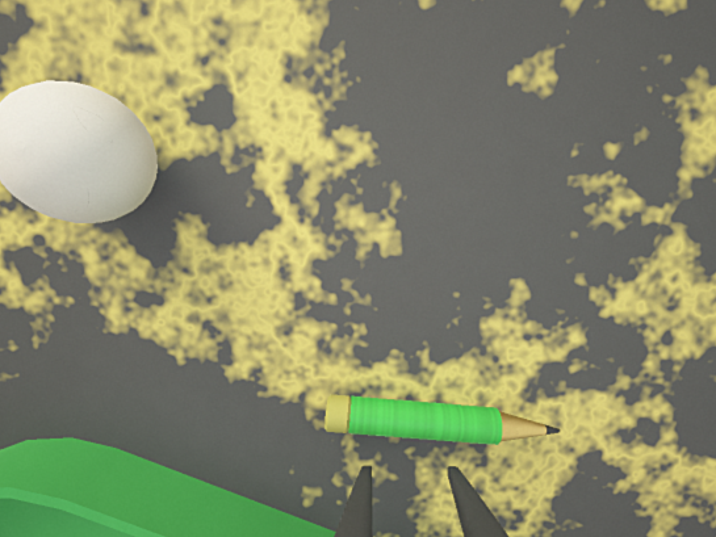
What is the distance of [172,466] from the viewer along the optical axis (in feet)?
0.50

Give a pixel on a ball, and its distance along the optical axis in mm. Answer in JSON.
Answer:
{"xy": [71, 151], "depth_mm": 96}

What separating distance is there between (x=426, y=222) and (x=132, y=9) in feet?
0.40

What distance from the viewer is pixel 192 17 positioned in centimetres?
12.5

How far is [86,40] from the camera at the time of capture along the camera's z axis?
0.13m

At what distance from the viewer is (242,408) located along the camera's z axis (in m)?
0.15

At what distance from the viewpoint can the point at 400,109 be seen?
0.13 meters

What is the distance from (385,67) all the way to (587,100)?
0.231 ft

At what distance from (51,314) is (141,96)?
0.284 feet

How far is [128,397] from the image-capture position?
0.483 ft

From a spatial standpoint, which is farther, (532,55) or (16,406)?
(16,406)

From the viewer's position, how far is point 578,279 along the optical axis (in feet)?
0.45

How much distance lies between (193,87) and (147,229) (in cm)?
5.2

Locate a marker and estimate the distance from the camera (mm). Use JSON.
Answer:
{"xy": [427, 420], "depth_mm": 134}

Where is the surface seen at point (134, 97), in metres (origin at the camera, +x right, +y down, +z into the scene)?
(-0.076, -0.058, 0.129)

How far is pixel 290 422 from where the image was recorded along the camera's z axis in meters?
0.15

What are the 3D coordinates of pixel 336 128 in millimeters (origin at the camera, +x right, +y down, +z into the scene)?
(-7, -48, 130)
